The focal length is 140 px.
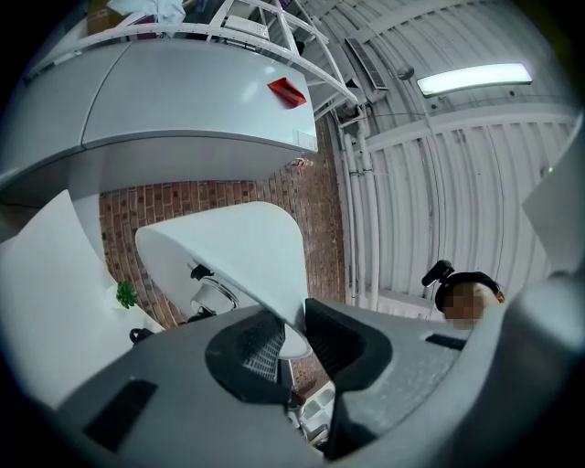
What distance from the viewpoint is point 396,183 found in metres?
1.404

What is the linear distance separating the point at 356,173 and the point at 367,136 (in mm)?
512

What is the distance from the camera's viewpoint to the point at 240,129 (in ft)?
1.192

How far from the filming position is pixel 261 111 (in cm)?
39.3

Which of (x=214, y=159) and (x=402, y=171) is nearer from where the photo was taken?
(x=214, y=159)

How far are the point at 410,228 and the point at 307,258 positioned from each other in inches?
50.48

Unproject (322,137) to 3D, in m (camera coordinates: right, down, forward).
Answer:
(0.341, -1.186, 1.501)

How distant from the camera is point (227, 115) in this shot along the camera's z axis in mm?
330

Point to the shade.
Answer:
[240,251]

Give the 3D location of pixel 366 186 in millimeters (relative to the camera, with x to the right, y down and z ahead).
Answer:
(760, -495, 1318)

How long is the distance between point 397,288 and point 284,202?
183.2 cm

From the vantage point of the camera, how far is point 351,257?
5.277 feet

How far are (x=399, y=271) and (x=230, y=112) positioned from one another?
2151 millimetres

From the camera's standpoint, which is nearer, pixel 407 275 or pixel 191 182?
pixel 191 182

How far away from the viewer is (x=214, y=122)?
0.313 metres

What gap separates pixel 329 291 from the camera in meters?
1.591

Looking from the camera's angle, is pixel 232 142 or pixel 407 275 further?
pixel 407 275

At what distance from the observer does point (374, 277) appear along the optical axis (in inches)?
55.46
